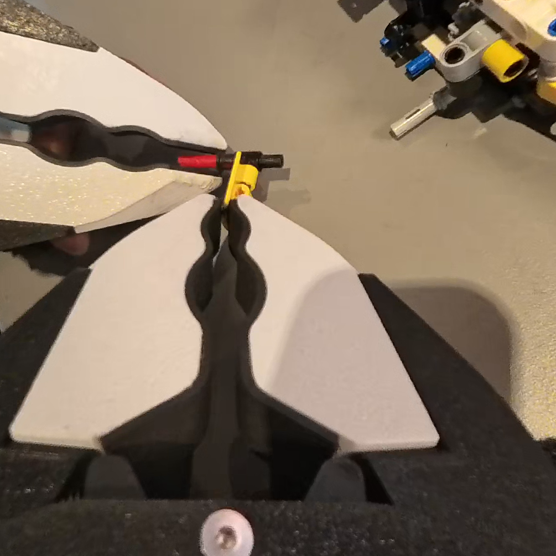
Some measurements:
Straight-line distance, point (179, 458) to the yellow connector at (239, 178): 99mm.
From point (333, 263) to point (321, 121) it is 87mm.
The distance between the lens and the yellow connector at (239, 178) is 145mm.
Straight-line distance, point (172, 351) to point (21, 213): 104mm.
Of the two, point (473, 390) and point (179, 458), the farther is point (179, 458).
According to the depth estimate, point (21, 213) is 144mm from the camera.
